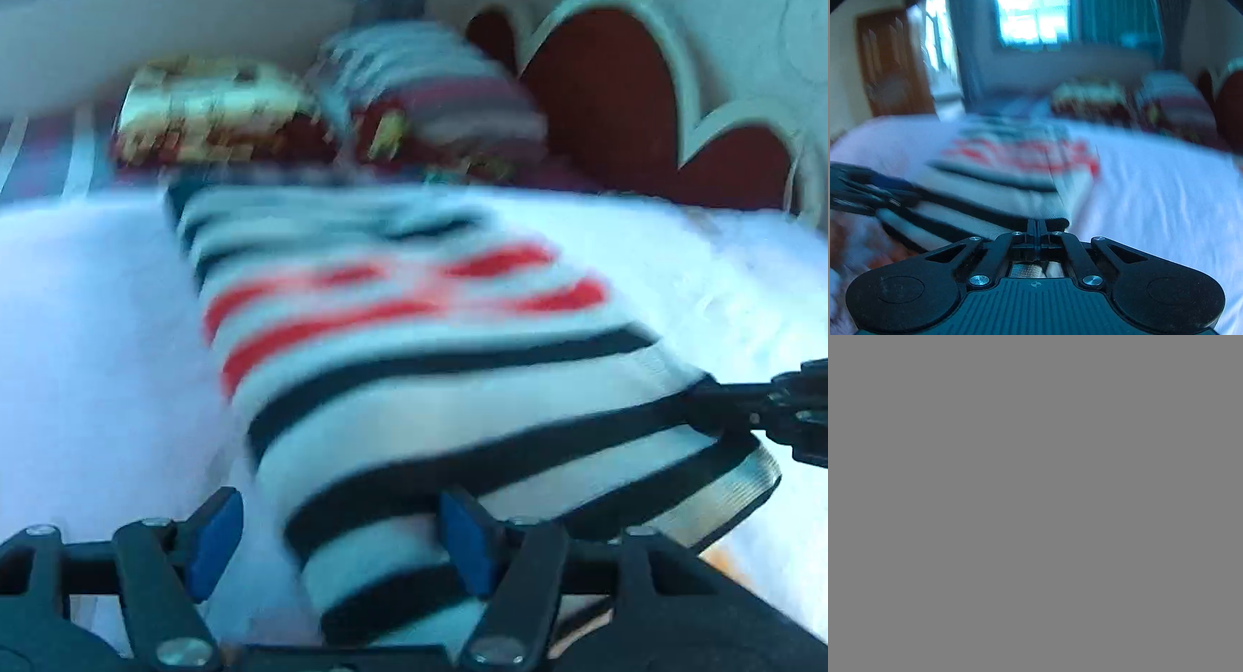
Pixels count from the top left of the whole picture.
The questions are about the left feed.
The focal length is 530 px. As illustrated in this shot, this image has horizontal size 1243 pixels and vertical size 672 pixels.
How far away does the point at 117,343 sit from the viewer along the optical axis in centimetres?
21.5

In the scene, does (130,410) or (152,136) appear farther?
(152,136)

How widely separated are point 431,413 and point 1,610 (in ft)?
0.46

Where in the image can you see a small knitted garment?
[414, 345]

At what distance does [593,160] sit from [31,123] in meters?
1.59

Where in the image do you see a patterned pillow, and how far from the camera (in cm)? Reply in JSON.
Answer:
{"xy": [212, 110], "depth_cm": 97.1}

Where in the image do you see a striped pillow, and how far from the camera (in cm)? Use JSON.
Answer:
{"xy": [428, 80], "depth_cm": 120.7}

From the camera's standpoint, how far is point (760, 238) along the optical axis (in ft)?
2.18

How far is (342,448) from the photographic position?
0.15m

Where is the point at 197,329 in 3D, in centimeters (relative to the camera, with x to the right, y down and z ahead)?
(-10.2, -0.4, 23.7)

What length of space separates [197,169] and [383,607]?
1058 millimetres

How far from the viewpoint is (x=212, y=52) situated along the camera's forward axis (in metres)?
1.39

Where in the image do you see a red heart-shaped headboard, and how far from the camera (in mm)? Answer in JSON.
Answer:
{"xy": [605, 74], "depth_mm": 1299}

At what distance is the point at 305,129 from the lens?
106.1 centimetres

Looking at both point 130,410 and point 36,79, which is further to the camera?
point 36,79

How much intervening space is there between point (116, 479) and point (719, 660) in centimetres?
18.6

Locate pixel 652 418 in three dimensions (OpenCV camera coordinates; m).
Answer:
(0.106, 0.034, 0.216)

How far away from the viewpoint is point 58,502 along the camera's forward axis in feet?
0.48

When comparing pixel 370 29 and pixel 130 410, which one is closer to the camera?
pixel 130 410

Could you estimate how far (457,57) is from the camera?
128.9 centimetres

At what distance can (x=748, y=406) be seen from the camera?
0.23m
